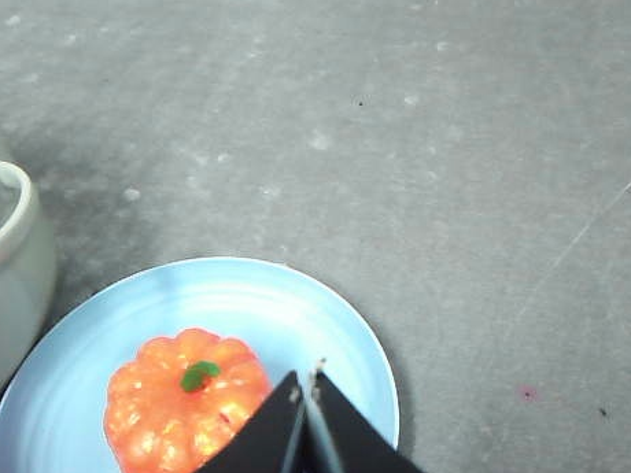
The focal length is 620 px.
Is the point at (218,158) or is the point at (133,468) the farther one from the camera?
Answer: The point at (218,158) is farther.
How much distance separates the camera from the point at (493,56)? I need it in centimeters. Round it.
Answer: 54 centimetres or so.
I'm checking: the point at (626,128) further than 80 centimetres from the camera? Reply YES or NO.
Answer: NO
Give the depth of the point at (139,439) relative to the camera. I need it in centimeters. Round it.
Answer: 26 centimetres, roughly.
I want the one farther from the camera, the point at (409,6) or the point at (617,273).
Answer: That's the point at (409,6).
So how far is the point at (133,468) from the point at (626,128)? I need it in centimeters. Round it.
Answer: Estimated: 41 centimetres.
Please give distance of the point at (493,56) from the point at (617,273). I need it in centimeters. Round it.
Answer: About 24 centimetres apart.
